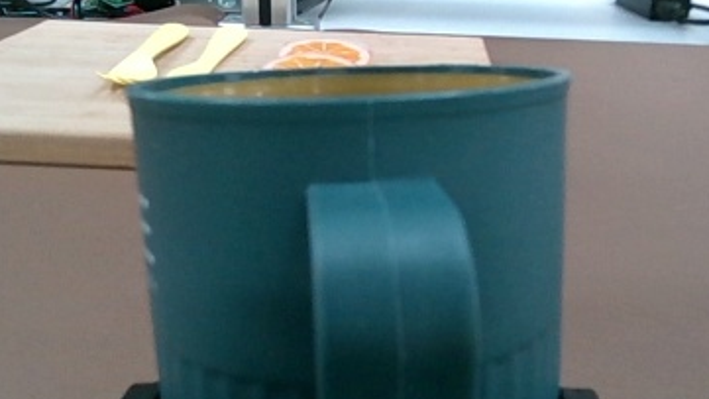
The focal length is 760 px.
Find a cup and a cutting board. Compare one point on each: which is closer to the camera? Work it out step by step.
Cup: at (354, 225), depth ≈ 9.6 cm
Cutting board: at (32, 101), depth ≈ 38.9 cm
Depths: 9.6 < 38.9
Closer to the camera: cup
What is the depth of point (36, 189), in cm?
32.7
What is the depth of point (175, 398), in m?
0.12
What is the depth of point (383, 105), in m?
0.10
